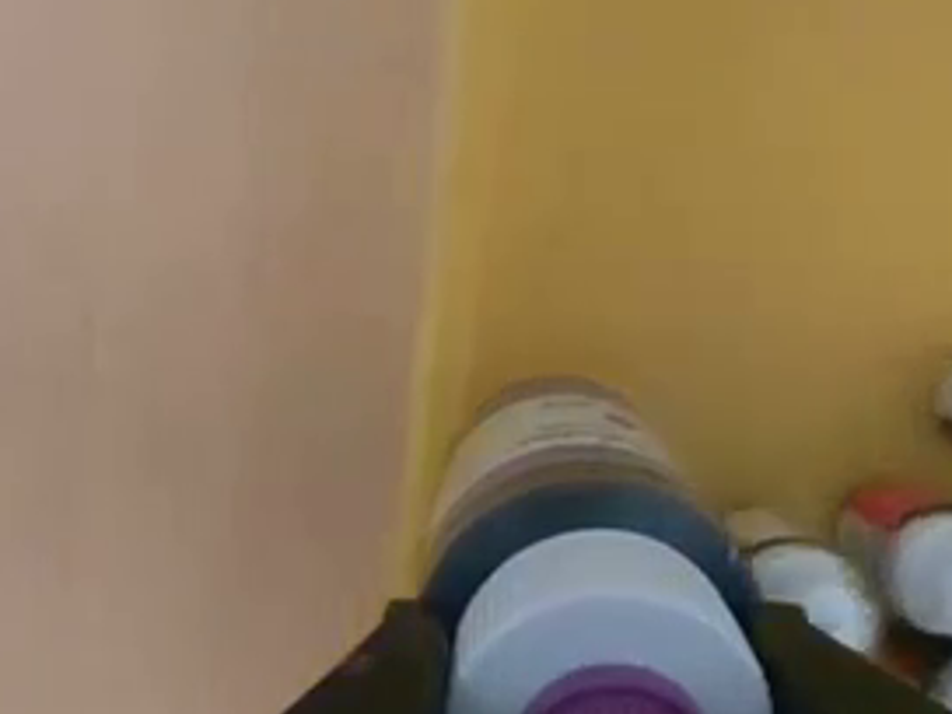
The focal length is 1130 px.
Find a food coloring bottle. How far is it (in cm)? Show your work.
Pixel: (610, 691)
Endpoints: (448, 701), (757, 663)
Size in pixels = √((757 - 448)² + (701 - 663)²) = 311 px
Physical size ≈ 2.5 cm
Depth = focal length · physical size / size in pixels = 1130 · 2.5 / 311 = 9.1 cm
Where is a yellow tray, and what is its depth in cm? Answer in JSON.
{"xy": [754, 148], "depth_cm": 18.9}
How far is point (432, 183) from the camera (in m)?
0.187
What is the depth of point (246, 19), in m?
0.181
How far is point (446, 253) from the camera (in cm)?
18.9
